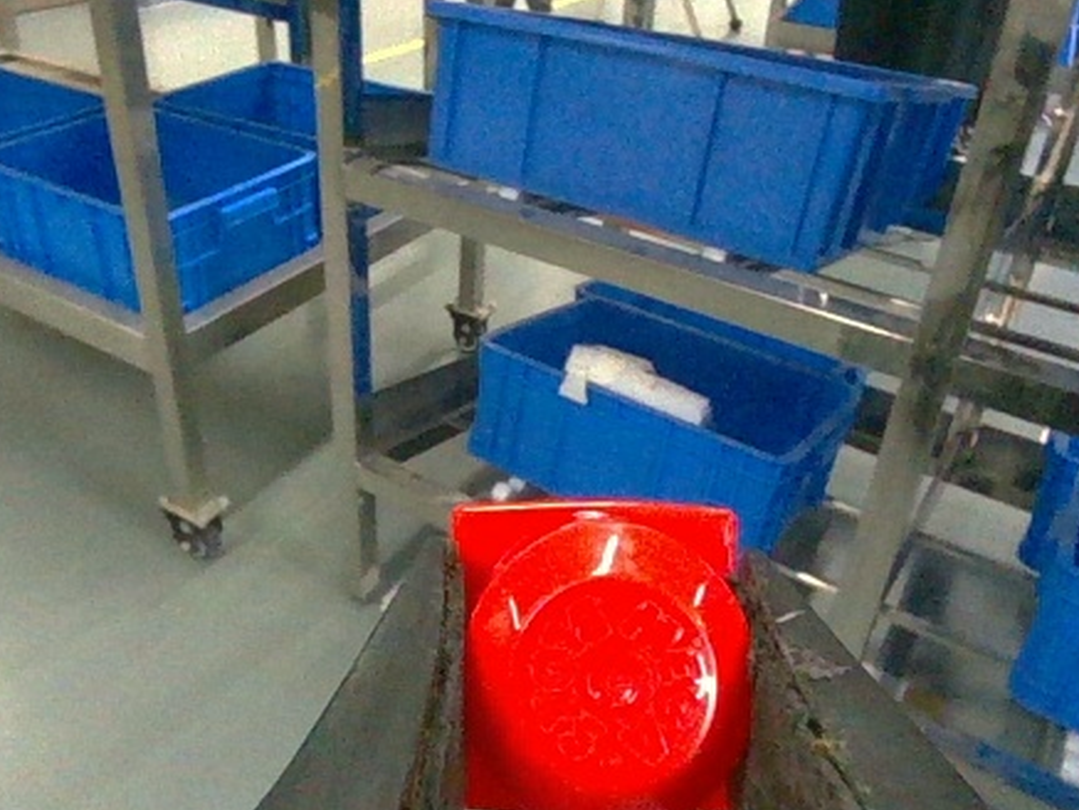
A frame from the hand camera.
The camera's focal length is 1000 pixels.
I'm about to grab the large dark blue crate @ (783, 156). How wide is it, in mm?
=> About 176 millimeters, judging by the image.
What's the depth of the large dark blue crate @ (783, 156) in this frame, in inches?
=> 35.2 inches.
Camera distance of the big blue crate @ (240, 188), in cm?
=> Depth: 142.5 centimeters.
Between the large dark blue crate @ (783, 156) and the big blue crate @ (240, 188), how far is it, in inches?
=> Close to 32.3 inches.
